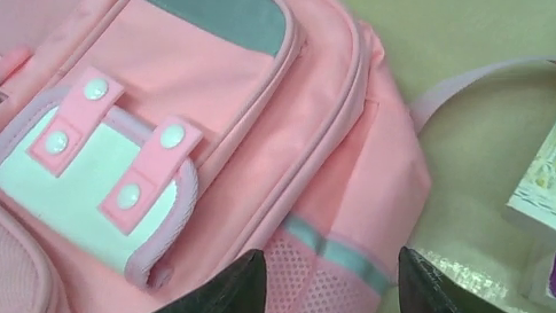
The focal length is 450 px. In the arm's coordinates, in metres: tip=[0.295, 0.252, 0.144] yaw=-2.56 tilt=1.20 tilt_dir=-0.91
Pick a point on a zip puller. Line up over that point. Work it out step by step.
Zip puller: at (16, 59)
Where the gripper would land: (367, 290)
Offset right in the picture ≈ -0.184 m
Offset up in the picture ≈ 0.123 m
Picture right, in the arm's axes = (cos(yaw), sin(yaw)) = (cos(-2.56), sin(-2.56)) = (-0.836, -0.549)
Picture up, in the arm's axes = (-sin(yaw), cos(yaw)) = (0.549, -0.836)
Move = offset right × picture right + offset up × picture up = -0.184 × (-0.836, -0.549) + 0.123 × (0.549, -0.836) = (0.221, -0.002) m
Target = tip + move = (0.295, 0.252) + (0.221, -0.002) = (0.516, 0.250) m
Length of the move = √(0.221² + (-0.002)²) = 0.221 m
Lined up to begin with (within 0.02 m)? 0.221 ≥ 0.02, so no
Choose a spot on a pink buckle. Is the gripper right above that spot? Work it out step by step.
Pink buckle: at (154, 169)
Where the gripper would land: (367, 290)
Offset right in the picture ≈ -0.087 m
Offset up in the picture ≈ 0.049 m
Picture right, in the arm's axes = (cos(yaw), sin(yaw)) = (cos(-2.56), sin(-2.56)) = (-0.836, -0.549)
Picture up, in the arm's axes = (-sin(yaw), cos(yaw)) = (0.549, -0.836)
Move = offset right × picture right + offset up × picture up = -0.087 × (-0.836, -0.549) + 0.049 × (0.549, -0.836) = (0.100, 0.007) m
Target = tip + move = (0.295, 0.252) + (0.100, 0.007) = (0.395, 0.259) m
Length of the move = √(0.100² + 0.007²) = 0.100 m
Lined up (within 0.02 m)? 0.100 ≥ 0.02, so no
